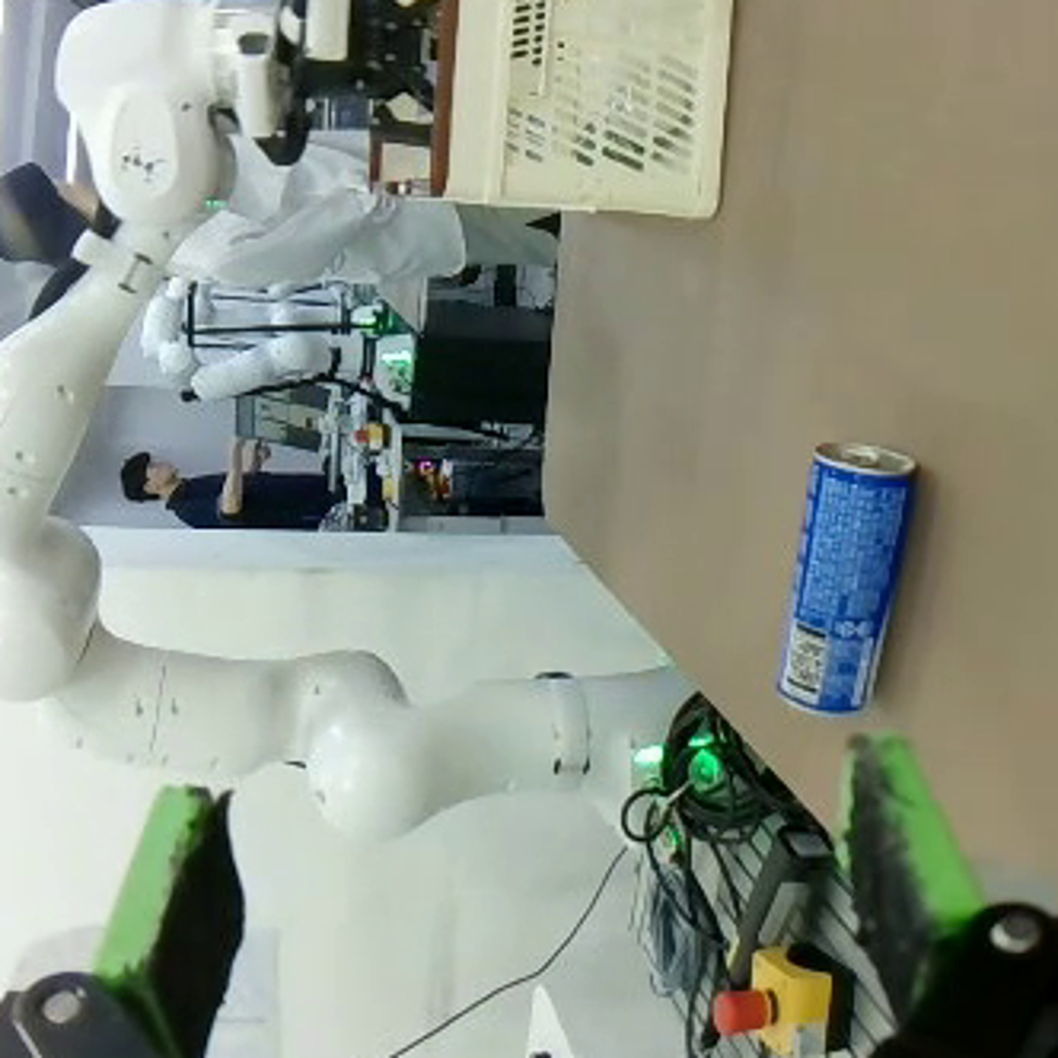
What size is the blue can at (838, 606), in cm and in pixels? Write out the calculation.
True span ≈ 14.1 cm
Opposite edges: (817, 712), (870, 447)
Span in pixels = √((870 - 817)² + (712 - 447)²) = 270 px
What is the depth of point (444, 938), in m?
2.17
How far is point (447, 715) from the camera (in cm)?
102.0
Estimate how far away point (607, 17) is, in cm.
73.3
